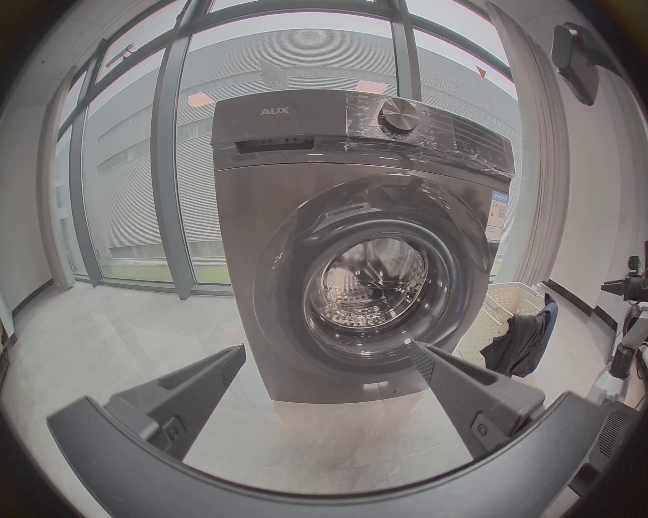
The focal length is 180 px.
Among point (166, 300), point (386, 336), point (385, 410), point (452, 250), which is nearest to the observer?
point (452, 250)

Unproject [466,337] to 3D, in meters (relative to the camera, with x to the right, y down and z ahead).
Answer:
(0.660, 0.363, 0.628)

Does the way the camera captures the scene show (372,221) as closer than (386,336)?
Yes

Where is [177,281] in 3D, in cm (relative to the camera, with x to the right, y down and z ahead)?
(-98.1, 15.2, 96.5)

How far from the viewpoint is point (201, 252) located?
1061mm

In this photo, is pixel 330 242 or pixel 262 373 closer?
pixel 330 242

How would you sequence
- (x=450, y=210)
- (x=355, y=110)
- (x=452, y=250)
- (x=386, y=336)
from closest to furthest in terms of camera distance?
(x=355, y=110) < (x=450, y=210) < (x=452, y=250) < (x=386, y=336)

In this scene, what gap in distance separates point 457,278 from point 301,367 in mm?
379

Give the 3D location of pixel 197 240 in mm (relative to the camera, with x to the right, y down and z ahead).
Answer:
(-846, -128, 1028)

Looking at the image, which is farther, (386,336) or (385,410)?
(385,410)

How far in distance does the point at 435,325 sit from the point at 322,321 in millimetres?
259

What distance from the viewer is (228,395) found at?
1.645ft

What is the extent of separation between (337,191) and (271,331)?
27.4 centimetres

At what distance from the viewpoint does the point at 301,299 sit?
305 millimetres

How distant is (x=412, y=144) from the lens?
8.49 inches

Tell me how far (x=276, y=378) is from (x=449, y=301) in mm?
482

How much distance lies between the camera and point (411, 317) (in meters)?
0.407

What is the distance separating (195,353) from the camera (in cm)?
64.5

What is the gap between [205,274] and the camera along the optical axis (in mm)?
1125

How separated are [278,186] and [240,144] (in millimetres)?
89

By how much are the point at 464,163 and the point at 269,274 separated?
37.7 centimetres

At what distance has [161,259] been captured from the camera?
1048 mm

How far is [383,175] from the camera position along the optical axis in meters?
0.225
